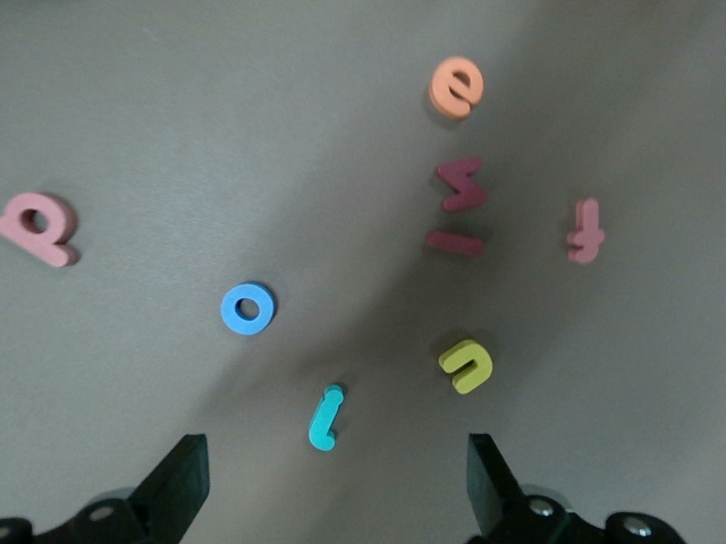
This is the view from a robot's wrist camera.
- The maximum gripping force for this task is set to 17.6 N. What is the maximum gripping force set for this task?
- 17.6 N
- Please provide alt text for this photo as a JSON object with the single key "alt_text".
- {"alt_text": "Colourful toy letters scattered on a plain grey surface, with two dark gripper fingers at the bottom edge."}
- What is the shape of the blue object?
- A round ring
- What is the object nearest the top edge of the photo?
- It is an orange letter "e".
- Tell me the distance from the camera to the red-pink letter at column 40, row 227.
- around 0.198 meters
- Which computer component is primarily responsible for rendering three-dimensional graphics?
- The graphics processing unit (GPU)
